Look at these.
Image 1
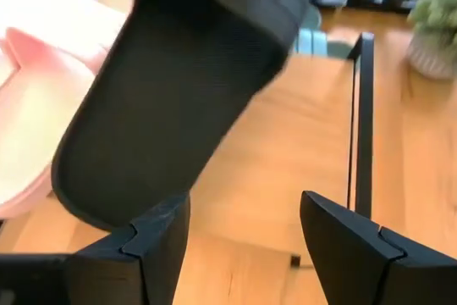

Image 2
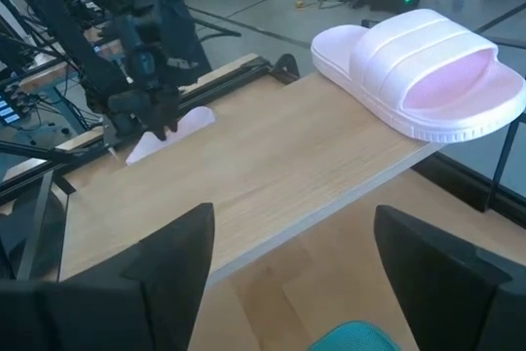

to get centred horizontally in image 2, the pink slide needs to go left.
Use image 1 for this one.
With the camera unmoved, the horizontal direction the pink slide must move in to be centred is right.
